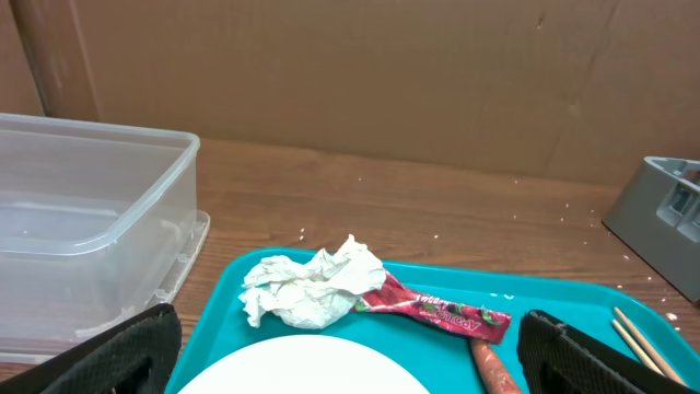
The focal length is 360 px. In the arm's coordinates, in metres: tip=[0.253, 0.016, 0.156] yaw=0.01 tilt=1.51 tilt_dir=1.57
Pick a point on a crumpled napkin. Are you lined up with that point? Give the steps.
Crumpled napkin: pixel (312, 287)
Going straight down, the gripper lands: below the picture
Error right in the picture ~ -0.014 m
Error up in the picture ~ 0.139 m
Picture right, in the arm's axes = (cos(yaw), sin(yaw)) = (cos(0.01), sin(0.01)) = (1.000, 0.010)
Picture up, in the arm's axes = (-sin(yaw), cos(yaw)) = (-0.010, 1.000)
Move = error right * picture right + error up * picture up = -0.014 * (1.000, 0.010) + 0.139 * (-0.010, 1.000) = (-0.015, 0.139) m
Goal = tip + move = (0.253, 0.016) + (-0.015, 0.139) = (0.238, 0.155) m
Distance to move = sqrt((-0.015)**2 + 0.139**2) = 0.140 m
Lined up (within 0.02 m)? 0.140 >= 0.02, so no
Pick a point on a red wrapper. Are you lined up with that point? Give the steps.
Red wrapper: pixel (443, 315)
Going straight down, the gripper lands: below the picture
Error right in the picture ~ 0.095 m
Error up in the picture ~ 0.137 m
Picture right, in the arm's axes = (cos(yaw), sin(yaw)) = (cos(0.01), sin(0.01)) = (1.000, 0.010)
Picture up, in the arm's axes = (-sin(yaw), cos(yaw)) = (-0.010, 1.000)
Move = error right * picture right + error up * picture up = 0.095 * (1.000, 0.010) + 0.137 * (-0.010, 1.000) = (0.094, 0.138) m
Goal = tip + move = (0.253, 0.016) + (0.094, 0.138) = (0.347, 0.154) m
Distance to move = sqrt(0.094**2 + 0.138**2) = 0.167 m
Lined up (within 0.02 m)? 0.167 >= 0.02, so no
